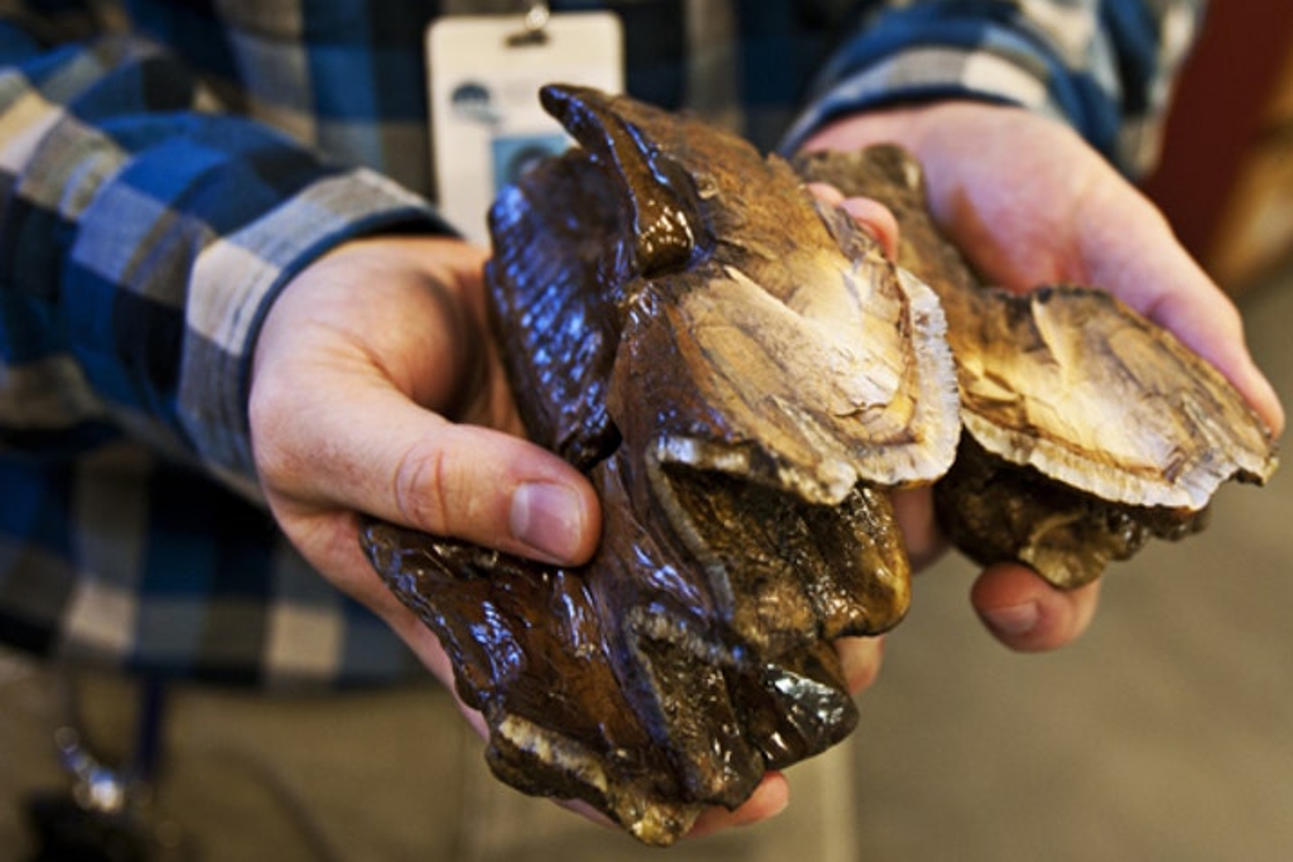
**Can you estimate how wide the white name badge actually is? I need it in mm. Answer in JSON.**
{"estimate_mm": 52}

**Distance of the white name badge located at (506, 100) relative to the shirt cuff located at (250, 296)? I need it in mm. Answer in JSON.**
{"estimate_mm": 118}

**Which object has the greater depth, the shirt cuff located at (250, 296) or the white name badge? Answer in JSON.**
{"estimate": "white name badge"}

